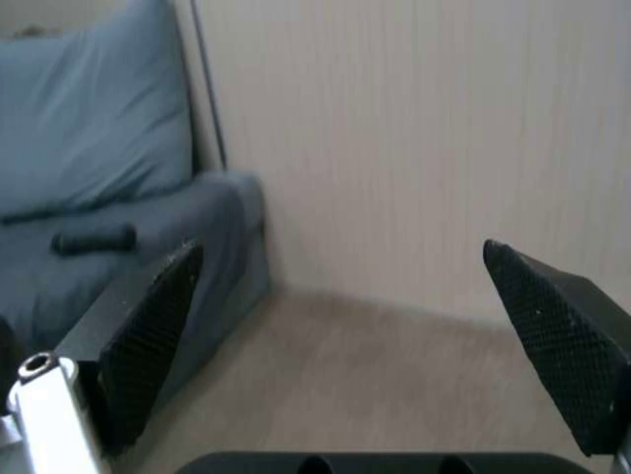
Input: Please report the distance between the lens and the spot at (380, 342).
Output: 758 millimetres
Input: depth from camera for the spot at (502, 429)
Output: 547 millimetres
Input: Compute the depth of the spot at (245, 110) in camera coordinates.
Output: 878 millimetres
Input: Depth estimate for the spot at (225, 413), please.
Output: 667 millimetres
